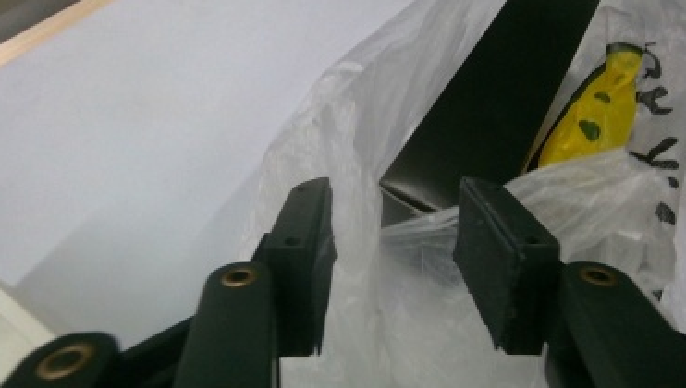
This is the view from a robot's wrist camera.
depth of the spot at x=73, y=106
Roughly 29 cm from the viewpoint.
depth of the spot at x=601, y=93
Roughly 19 cm from the viewpoint.
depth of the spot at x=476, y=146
Roughly 17 cm from the viewpoint.
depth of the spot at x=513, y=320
Roughly 7 cm from the viewpoint.
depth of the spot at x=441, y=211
Roughly 15 cm from the viewpoint.
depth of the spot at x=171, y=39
Roughly 33 cm from the viewpoint.
